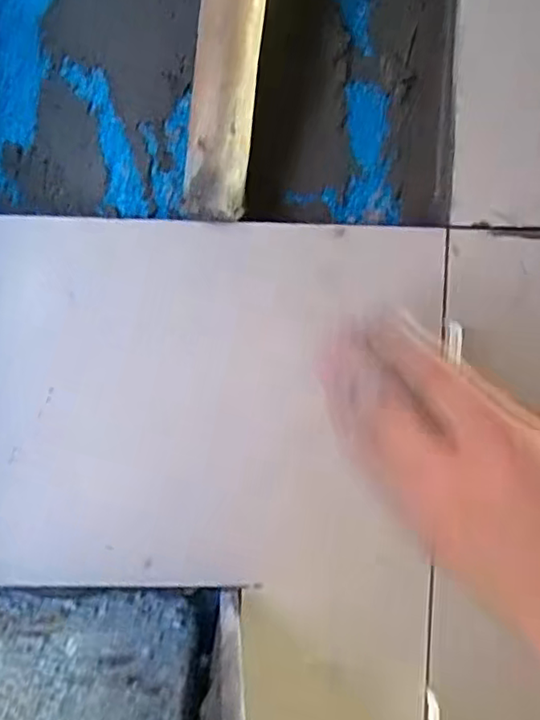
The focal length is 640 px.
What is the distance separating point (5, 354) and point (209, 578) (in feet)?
0.524

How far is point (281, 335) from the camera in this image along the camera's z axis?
0.338 meters

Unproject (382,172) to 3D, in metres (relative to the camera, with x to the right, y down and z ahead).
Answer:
(0.062, -0.105, 0.345)

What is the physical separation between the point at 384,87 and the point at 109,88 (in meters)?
0.150

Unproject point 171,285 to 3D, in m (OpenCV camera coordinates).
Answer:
(-0.051, -0.040, 0.327)

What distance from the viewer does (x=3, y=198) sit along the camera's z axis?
0.329m

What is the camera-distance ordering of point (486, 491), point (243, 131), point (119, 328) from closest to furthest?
point (486, 491) → point (243, 131) → point (119, 328)

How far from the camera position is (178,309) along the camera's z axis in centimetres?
33.2

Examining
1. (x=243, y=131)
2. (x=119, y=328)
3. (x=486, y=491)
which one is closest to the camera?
(x=486, y=491)

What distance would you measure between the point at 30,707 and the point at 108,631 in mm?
52

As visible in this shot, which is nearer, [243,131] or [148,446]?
[243,131]

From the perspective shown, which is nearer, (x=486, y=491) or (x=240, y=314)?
(x=486, y=491)

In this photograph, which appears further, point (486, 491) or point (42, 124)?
point (42, 124)

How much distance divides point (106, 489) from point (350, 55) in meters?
0.265

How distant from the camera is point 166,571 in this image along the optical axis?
366mm

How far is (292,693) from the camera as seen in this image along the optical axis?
38.6 centimetres

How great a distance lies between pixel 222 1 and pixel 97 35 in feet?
0.259

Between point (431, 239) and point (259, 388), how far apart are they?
121 millimetres

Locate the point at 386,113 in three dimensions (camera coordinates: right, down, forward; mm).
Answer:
(64, -137, 337)

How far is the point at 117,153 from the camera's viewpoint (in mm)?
328

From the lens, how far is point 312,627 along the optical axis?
37.8cm

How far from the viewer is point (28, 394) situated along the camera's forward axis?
33.3 centimetres

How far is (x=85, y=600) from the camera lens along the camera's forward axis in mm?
367
